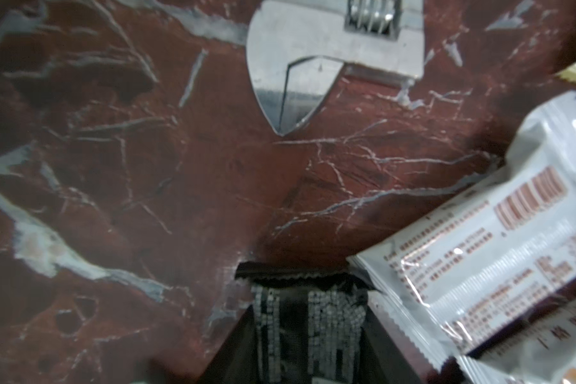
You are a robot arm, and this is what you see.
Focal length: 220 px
(1) Q: in the end effector's frame, how should the end effector translate to align with the white packet seen at (x=465, y=265), in cm? Round it. Count right and down as positive.
Solution: (6, -3)
